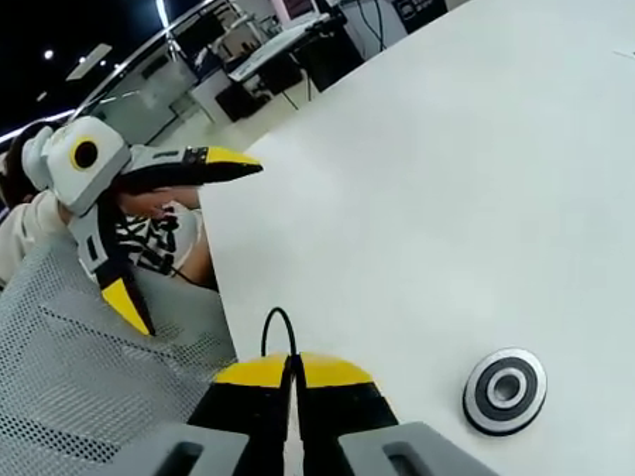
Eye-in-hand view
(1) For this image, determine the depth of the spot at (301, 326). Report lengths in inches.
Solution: About 8.5 inches
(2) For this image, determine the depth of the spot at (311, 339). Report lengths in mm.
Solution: About 204 millimetres
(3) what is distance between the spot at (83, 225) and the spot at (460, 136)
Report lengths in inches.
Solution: About 13.9 inches
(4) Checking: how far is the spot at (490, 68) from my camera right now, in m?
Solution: About 0.301 metres
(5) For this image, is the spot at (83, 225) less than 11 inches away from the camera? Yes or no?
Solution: Yes
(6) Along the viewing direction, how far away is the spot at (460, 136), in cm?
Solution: About 25.7 centimetres
